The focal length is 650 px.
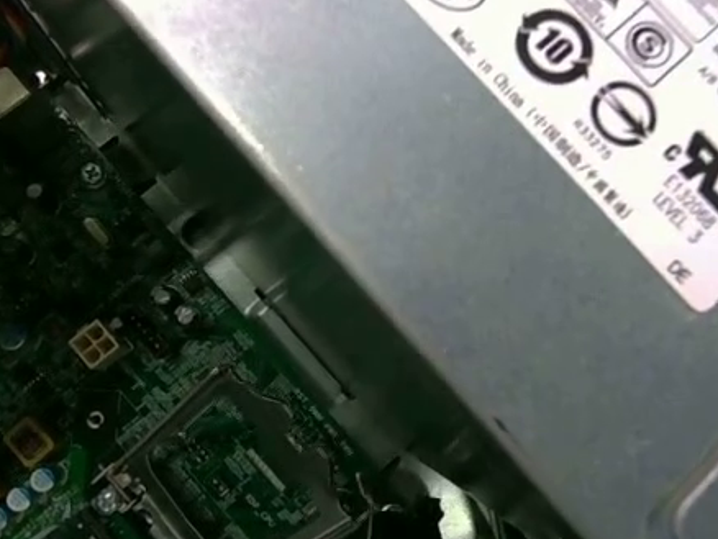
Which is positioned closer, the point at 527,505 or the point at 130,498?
the point at 527,505

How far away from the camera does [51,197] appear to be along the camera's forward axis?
19.0cm

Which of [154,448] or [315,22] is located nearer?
[315,22]

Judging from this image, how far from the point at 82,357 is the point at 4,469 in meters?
0.038

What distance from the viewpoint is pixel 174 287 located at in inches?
7.49

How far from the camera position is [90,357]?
176mm

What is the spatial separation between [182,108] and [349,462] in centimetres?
14.5

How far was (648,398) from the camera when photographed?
0.170 feet

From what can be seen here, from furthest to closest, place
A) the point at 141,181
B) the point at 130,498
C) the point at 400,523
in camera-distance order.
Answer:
the point at 141,181
the point at 130,498
the point at 400,523

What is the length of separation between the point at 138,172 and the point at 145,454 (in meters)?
0.084

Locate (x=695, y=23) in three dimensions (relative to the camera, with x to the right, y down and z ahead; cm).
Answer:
(3.0, -2.2, 5.8)

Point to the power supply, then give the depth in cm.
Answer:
(531, 177), 5.4 cm

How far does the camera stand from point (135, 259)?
0.190 meters

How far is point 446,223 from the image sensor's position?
5.3 centimetres

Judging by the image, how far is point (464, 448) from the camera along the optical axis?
69 millimetres

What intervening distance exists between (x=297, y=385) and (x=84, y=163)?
92mm

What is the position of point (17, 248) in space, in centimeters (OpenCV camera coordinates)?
(-9.8, -0.6, 18.7)

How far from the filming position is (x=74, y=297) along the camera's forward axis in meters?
0.186
